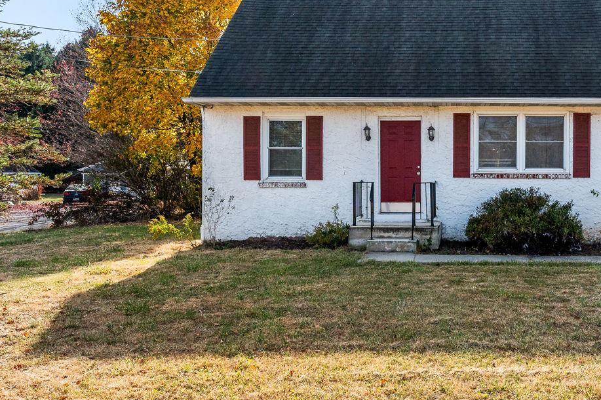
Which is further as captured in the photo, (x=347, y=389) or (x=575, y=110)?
(x=575, y=110)

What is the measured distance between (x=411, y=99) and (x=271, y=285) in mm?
5696

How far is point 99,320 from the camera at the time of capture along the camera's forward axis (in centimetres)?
754

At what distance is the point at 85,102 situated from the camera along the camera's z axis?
21.4 metres

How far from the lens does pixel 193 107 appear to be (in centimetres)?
2031

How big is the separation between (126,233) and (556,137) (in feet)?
37.9

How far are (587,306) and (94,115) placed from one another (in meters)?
17.1

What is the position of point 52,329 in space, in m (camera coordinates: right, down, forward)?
(-2.62, 1.41, 7.31)

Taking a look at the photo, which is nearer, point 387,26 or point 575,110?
point 575,110

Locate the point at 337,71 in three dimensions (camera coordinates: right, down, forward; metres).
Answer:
(0.90, -2.87, 14.07)

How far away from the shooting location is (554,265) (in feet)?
34.3

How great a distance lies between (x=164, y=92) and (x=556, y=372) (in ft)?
55.9

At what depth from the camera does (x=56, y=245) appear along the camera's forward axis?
15.7 m

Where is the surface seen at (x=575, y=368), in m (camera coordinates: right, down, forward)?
(2.35, 1.44, 5.01)

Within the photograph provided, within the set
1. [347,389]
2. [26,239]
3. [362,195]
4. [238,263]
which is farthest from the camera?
[26,239]

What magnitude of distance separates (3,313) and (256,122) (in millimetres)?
7092

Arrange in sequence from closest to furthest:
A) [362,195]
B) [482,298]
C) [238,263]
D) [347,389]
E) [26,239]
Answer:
[347,389], [482,298], [238,263], [362,195], [26,239]

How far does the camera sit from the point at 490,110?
13.1 metres

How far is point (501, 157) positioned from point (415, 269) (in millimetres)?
4398

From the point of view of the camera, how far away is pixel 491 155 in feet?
43.5

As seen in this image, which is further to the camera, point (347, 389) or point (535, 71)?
point (535, 71)

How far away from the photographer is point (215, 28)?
2092 cm

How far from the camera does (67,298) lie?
29.6 ft
